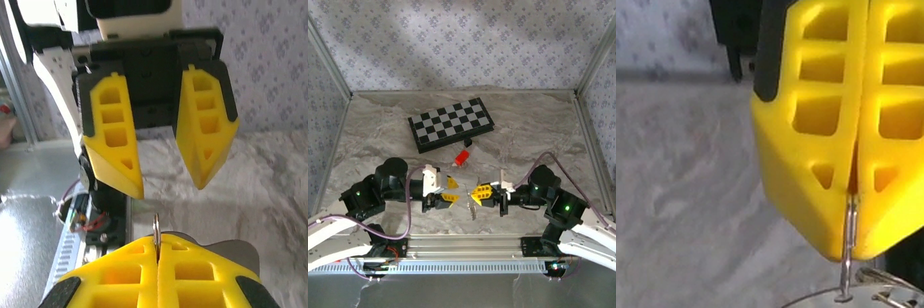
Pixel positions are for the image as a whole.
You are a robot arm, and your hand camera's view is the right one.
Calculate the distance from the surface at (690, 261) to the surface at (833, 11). 38.5 cm
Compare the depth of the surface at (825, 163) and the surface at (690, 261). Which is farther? The surface at (690, 261)
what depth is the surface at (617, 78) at 82.3 cm
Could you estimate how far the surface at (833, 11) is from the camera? 13.0 cm
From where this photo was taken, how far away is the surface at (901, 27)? 12.9 cm
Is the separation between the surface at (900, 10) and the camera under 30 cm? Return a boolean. True
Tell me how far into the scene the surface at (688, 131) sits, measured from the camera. 63.9 cm
